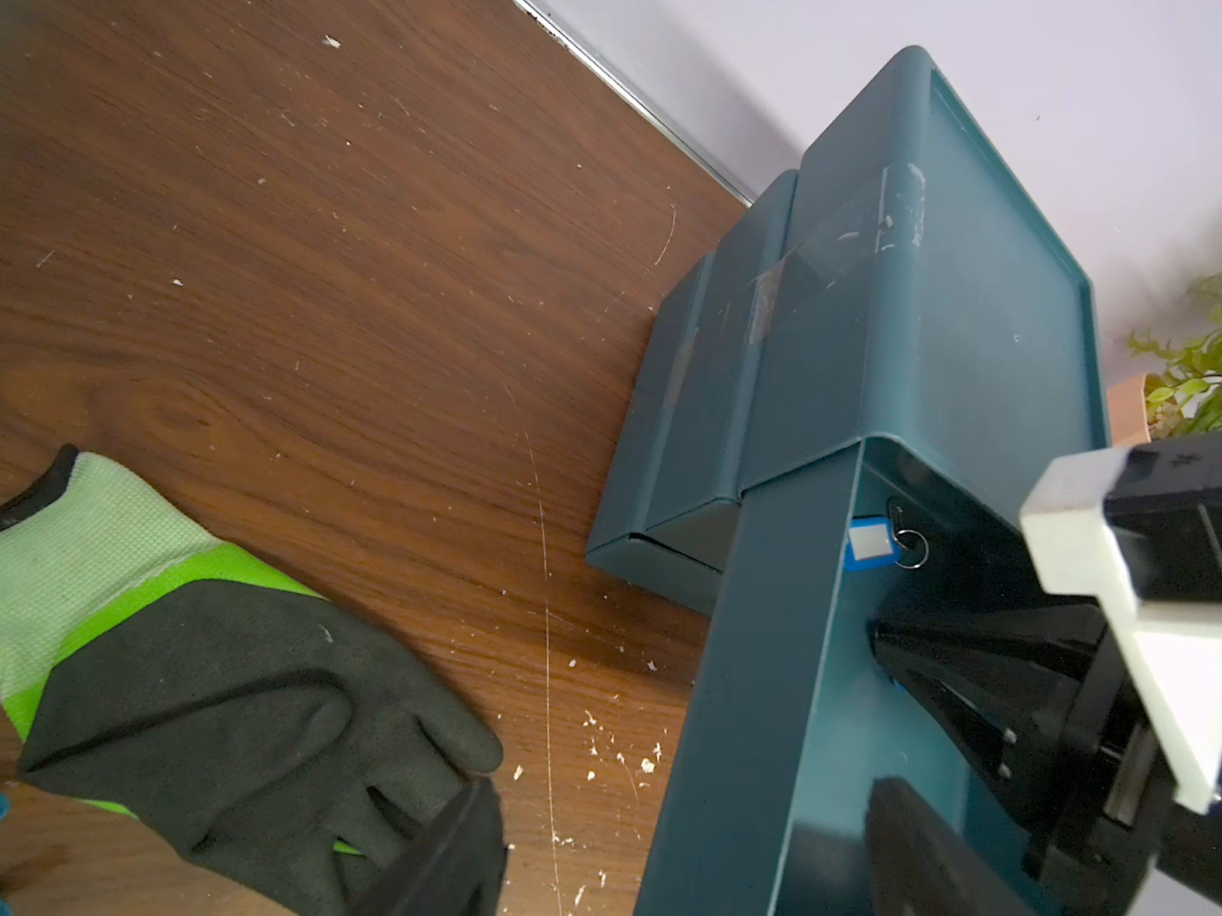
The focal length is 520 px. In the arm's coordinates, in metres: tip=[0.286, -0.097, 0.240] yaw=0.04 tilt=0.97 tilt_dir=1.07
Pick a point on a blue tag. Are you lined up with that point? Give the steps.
Blue tag: pixel (874, 550)
Going straight down, the gripper lands at: (425, 720)
Gap right in the picture ≈ 0.155 m
Gap up in the picture ≈ 0.070 m
Picture right, in the arm's axes = (cos(yaw), sin(yaw)) = (cos(0.04), sin(0.04)) = (0.999, 0.040)
Picture up, in the arm's axes = (-sin(yaw), cos(yaw)) = (-0.040, 0.999)
Move = gap right · picture right + gap up · picture up = 0.155 · (0.999, 0.040) + 0.070 · (-0.040, 0.999) = (0.152, 0.076) m
New position = tip + move = (0.286, -0.097) + (0.152, 0.076) = (0.438, -0.021) m
Distance to move = √(0.152² + 0.076²) = 0.170 m
Lined up (within 0.02 m)? 0.170 ≥ 0.02, so no
